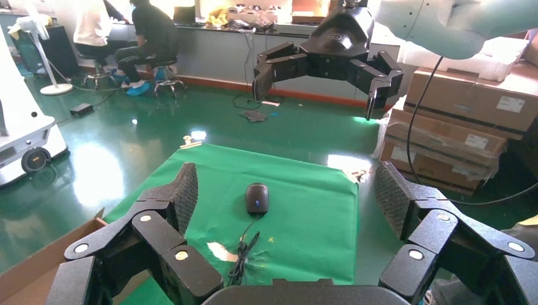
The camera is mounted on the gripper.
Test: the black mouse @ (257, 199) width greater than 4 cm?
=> Yep.
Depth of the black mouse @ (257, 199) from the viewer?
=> 69.2 cm.
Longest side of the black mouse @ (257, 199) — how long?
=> 8.2 cm.
